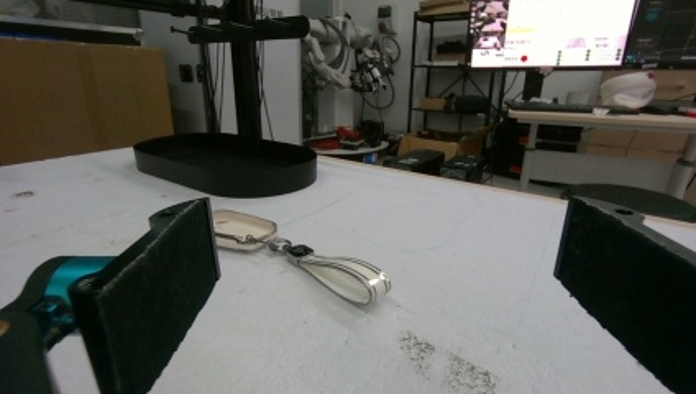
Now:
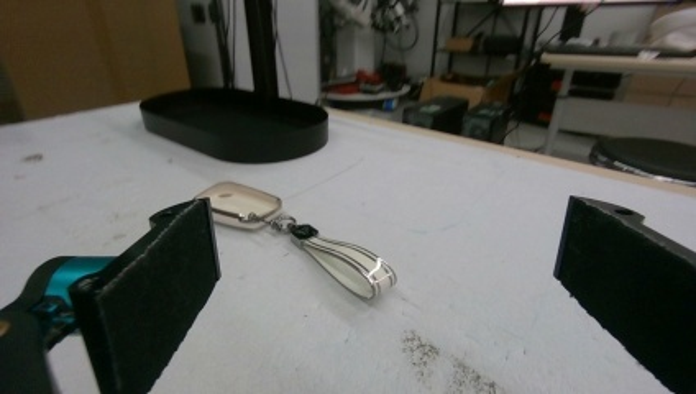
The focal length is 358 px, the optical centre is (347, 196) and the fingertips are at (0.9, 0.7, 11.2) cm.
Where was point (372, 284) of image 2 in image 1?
[369, 288]
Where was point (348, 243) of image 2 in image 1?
[346, 257]
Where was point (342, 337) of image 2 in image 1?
[342, 339]
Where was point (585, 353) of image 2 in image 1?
[568, 345]
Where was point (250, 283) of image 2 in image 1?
[249, 296]
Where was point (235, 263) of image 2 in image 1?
[234, 279]
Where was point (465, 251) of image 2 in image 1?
[452, 266]
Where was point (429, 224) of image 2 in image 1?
[417, 244]
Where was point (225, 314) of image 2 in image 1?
[227, 323]
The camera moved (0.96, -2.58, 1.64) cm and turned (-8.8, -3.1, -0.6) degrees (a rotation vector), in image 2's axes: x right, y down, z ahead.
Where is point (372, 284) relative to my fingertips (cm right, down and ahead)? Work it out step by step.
In image 1: (369, 288)
Lens distortion: small
Corrected for the turn = (369, 288) rotated by (8.8, 3.1, 0.6) degrees = (387, 232)
Disparity in y = 232 - 284 = -52 px
Pixels from centre = 232 - 196 = 36 px
Depth = (focal length × move down - pixels from centre × move ahead) / disparity = (358 × (-2.58) - 36 × 1.64) / (-52) = (-923.64 - 59.04) / (-52) = -982.68 / (-52) = 18.9 cm
Right of the camera = (x - centre x) × depth / focal length = (372 - 347) × 18.9 / 358 = 1.3 cm
Down from the camera = (y - centre y) × depth / focal length = (284 - 196) × 18.9 / 358 = 4.6 cm
From the fingertips = (right, down, depth) - fingertips = (1.3, 4.6, 18.9) - (0.9, 0.7, 11.2) = (0.4, 3.9, 7.7) cm
If I closed now, would that point be between the fingertips? no
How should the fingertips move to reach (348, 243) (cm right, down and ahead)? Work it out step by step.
In image 1: (346, 257)
Lens distortion: small
Corrected for the turn = (346, 257) rotated by (8.8, 3.1, 0.6) degrees = (365, 202)
Disparity in y = 202 - 243 = -41 px
Pixels from centre = 202 - 196 = 6 px
Depth = (focal length × move down - pixels from centre × move ahead) / disparity = (358 × (-2.58) - 6 × 1.64) / (-41) = (-923.64 - 9.84) / (-41) = -933.48 / (-41) = 22.8 cm
Right of the camera = (x - centre x) × depth / focal length = (348 - 347) × 22.8 / 358 = 0.1 cm
Down from the camera = (y - centre y) × depth / focal length = (243 - 196) × 22.8 / 358 = 3.0 cm
From the fingertips = (right, down, depth) - fingertips = (0.1, 3.0, 22.8) - (0.9, 0.7, 11.2) = (-0.8, 2.3, 11.6) cm
If I closed now, would that point be between the fingertips? no
